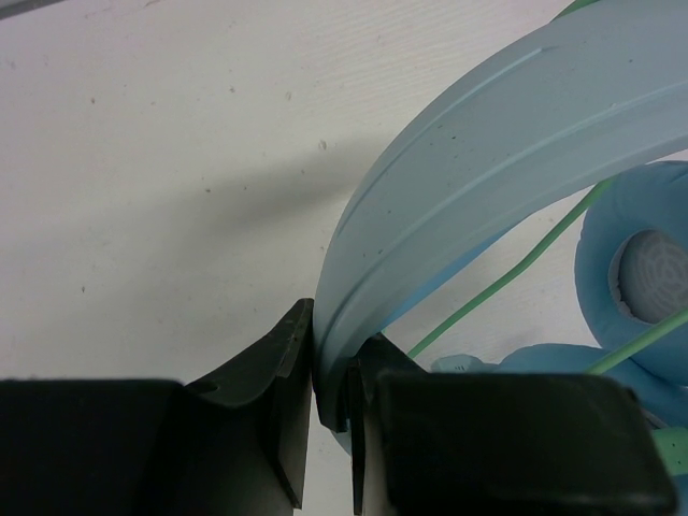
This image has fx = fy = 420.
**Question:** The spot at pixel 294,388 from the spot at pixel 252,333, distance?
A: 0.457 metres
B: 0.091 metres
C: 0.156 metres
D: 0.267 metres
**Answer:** D: 0.267 metres

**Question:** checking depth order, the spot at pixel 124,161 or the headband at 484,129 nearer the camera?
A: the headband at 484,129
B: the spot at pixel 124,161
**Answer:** A: the headband at 484,129

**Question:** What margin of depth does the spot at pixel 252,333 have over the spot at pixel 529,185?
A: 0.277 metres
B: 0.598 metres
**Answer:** A: 0.277 metres

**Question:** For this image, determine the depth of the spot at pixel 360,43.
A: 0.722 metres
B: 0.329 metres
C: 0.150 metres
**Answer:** B: 0.329 metres

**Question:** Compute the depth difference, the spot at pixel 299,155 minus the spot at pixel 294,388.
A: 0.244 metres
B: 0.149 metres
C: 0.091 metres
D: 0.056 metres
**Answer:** A: 0.244 metres

